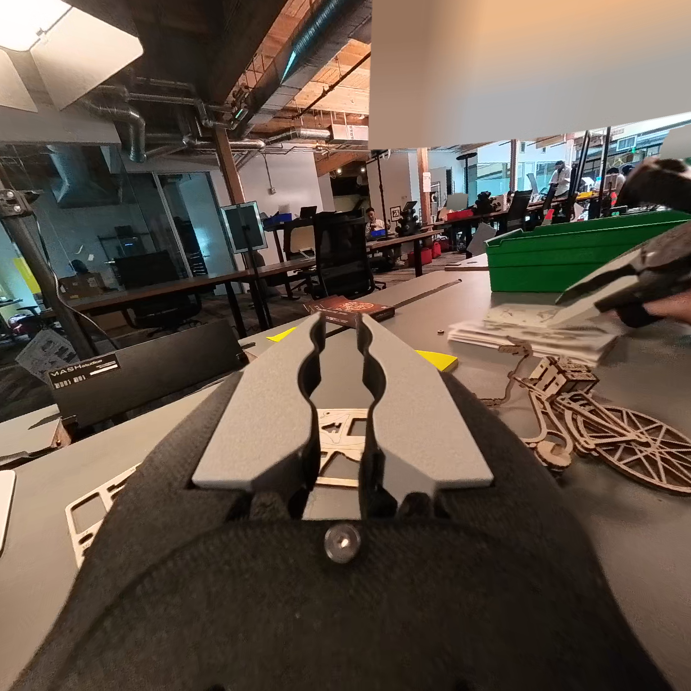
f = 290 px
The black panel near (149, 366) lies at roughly 45 cm from the camera.
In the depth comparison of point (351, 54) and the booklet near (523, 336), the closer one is the booklet near (523, 336).
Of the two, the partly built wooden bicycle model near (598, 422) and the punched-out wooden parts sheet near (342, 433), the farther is the punched-out wooden parts sheet.
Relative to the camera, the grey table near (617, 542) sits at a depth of 14 cm.
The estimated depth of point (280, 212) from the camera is 423 cm.
